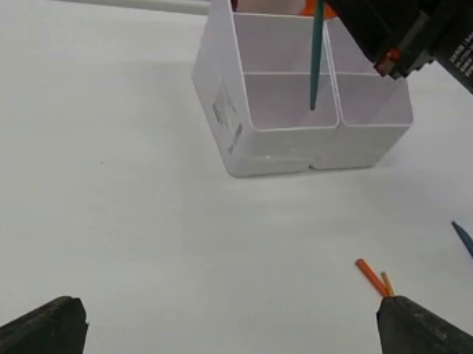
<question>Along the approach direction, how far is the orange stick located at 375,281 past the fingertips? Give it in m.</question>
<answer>About 0.213 m, forward only.</answer>
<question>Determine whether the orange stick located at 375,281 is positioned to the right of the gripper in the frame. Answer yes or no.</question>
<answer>yes</answer>
